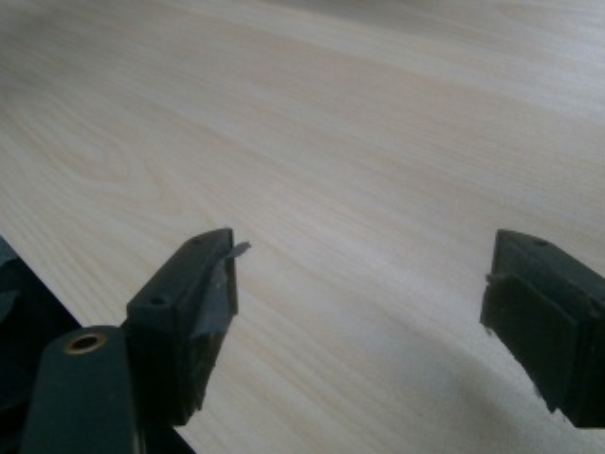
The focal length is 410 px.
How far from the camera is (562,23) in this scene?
0.199 metres

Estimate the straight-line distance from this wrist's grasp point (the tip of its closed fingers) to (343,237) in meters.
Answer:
0.053

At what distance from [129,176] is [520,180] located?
0.612 feet

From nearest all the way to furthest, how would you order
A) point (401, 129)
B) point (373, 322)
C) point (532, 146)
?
point (373, 322)
point (532, 146)
point (401, 129)

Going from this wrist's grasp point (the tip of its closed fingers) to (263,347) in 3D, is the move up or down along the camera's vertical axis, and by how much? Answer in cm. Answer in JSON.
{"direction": "down", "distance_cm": 3.7}

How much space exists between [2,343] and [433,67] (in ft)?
1.046

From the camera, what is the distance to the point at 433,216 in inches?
6.25

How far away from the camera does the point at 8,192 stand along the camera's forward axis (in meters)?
0.239

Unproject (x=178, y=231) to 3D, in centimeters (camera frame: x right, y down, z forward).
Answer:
(-5.6, 0.2, 18.9)

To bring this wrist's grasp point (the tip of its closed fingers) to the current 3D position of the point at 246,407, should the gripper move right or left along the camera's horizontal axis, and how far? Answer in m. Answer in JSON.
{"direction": "left", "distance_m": 0.033}

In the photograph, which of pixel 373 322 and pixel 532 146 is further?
pixel 532 146

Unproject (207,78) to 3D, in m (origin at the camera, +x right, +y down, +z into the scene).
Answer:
(-0.057, -0.089, 0.249)

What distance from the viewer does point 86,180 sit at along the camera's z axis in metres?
0.227

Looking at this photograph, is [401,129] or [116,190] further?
[116,190]

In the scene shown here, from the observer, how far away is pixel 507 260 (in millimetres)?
90

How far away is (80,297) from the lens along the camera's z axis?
184mm

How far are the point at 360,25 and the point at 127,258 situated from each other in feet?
0.596

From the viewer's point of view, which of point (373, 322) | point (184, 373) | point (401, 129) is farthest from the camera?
point (401, 129)

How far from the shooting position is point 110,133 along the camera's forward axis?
0.802 ft

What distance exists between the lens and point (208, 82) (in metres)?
0.247

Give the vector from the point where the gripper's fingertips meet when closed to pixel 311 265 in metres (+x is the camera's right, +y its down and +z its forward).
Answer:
(-0.011, 0.009, 0.050)

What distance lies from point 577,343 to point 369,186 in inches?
4.54

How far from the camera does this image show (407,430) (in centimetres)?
12.2

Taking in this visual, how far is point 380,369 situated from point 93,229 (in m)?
0.152

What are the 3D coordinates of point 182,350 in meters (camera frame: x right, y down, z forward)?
(-0.020, 0.020, 0.069)

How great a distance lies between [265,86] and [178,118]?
2.06 inches

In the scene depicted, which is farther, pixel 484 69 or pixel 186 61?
pixel 186 61
